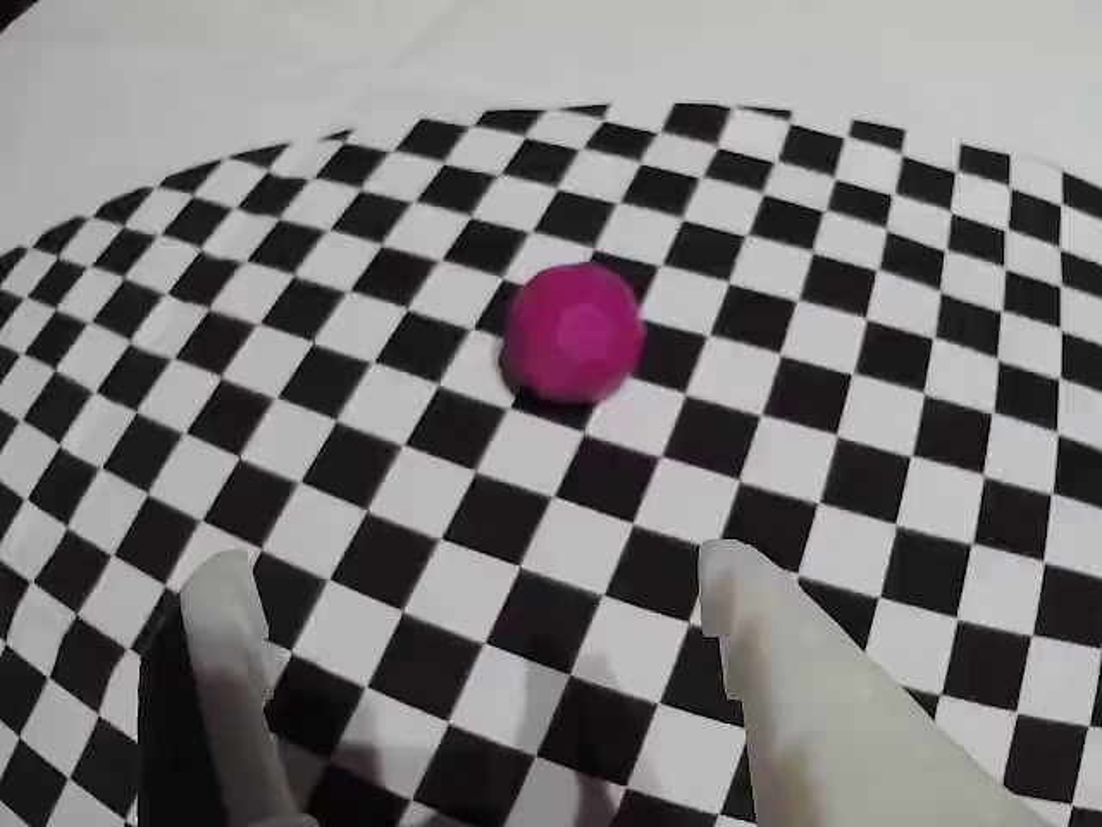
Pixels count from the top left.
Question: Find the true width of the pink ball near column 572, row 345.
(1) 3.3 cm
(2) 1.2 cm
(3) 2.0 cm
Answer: (1)

